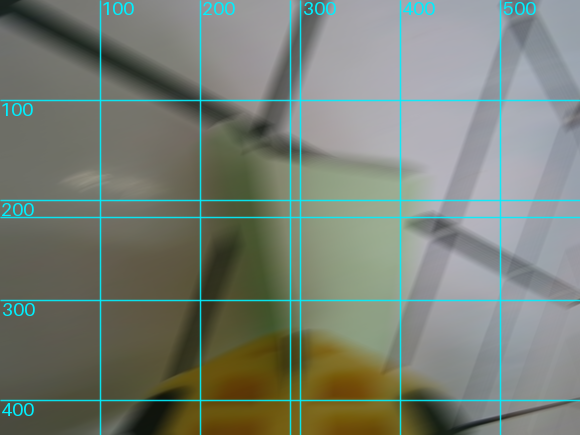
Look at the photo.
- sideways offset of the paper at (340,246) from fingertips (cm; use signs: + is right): 1.5
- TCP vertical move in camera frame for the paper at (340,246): up
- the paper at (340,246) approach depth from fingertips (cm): 2.8
